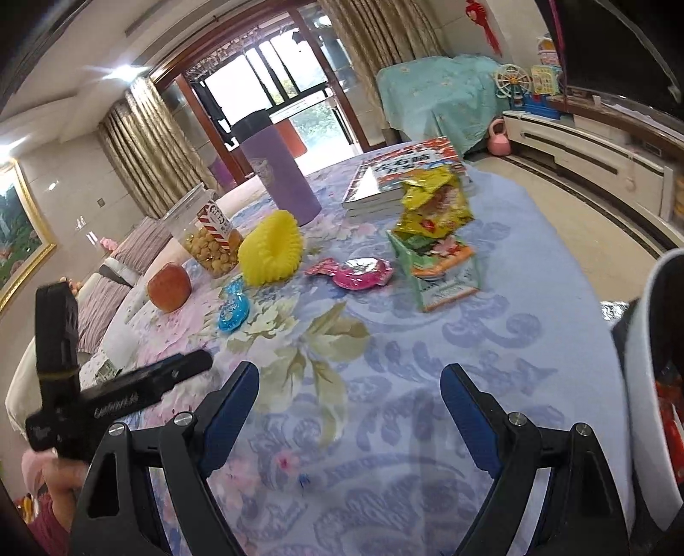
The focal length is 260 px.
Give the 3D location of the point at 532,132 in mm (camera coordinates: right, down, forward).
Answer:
(952, -829, 921)

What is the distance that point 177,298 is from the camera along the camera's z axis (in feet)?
1.236

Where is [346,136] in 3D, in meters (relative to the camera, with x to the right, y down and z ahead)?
(-0.020, -1.919, 2.823)

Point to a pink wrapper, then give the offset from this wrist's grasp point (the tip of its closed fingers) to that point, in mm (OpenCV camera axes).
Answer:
[361, 272], offset (10, -53, 81)

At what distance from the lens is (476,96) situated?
1.074 meters

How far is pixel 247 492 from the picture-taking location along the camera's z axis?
11.8cm

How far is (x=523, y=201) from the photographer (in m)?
0.198

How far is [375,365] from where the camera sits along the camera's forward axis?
15.2 centimetres

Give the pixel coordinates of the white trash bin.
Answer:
(650, 385)

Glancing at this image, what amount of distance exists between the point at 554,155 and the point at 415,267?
1344mm

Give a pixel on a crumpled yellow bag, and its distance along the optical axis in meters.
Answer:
(434, 205), 0.155 meters

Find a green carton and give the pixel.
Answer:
[440, 273]

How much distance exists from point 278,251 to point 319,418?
0.182 m

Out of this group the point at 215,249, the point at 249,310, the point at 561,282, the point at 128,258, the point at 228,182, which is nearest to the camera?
the point at 561,282

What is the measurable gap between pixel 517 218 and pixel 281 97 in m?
3.359

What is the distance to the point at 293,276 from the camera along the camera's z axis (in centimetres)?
26.5

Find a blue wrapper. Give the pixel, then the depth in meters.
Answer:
[234,305], 0.256 meters

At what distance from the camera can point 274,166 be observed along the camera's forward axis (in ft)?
1.011

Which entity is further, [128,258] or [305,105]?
[305,105]

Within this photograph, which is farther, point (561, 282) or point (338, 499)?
point (561, 282)

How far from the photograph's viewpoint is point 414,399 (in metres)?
0.126

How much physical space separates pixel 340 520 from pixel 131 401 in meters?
0.127
